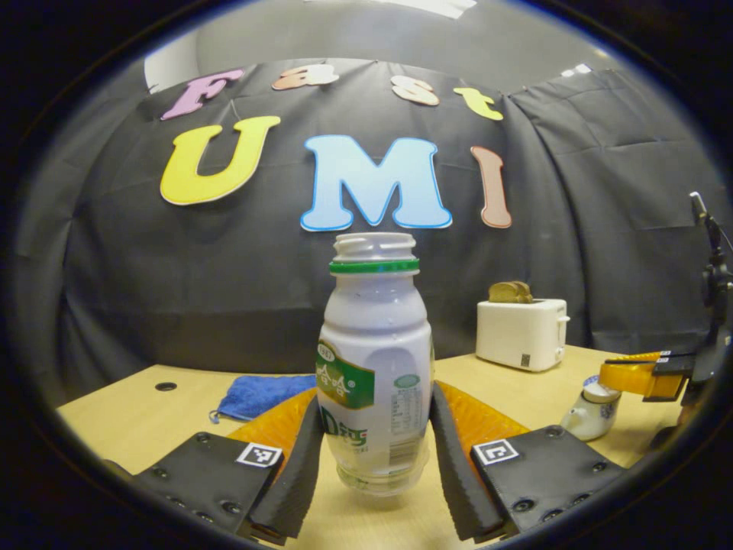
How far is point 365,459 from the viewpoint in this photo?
0.307ft

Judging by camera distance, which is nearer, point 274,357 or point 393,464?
point 393,464

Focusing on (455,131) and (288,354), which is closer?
(288,354)

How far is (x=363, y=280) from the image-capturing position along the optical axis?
95 mm

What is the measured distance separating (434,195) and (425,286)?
27.2 cm

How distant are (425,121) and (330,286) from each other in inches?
25.80

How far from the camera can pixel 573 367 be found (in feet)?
1.219

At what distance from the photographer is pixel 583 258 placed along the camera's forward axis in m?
0.631

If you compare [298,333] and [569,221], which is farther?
[569,221]

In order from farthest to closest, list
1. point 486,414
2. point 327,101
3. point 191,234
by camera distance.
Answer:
point 327,101
point 191,234
point 486,414

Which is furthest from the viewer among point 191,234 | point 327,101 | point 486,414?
point 327,101

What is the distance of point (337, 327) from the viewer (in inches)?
3.75

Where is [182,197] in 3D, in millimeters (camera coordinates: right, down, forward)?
(-484, -231, 478)

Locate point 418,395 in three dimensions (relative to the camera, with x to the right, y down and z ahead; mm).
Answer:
(22, 59, 93)

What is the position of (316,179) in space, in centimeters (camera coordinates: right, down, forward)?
(-12.2, -26.1, 54.6)

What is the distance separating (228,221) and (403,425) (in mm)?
581

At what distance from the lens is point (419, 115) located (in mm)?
636

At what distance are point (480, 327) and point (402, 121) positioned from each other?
0.720 metres

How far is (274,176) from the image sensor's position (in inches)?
20.83

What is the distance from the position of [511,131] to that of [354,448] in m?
1.173

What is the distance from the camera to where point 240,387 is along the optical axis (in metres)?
0.361

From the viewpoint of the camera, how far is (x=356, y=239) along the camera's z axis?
3.77 inches

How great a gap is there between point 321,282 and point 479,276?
16.71 inches
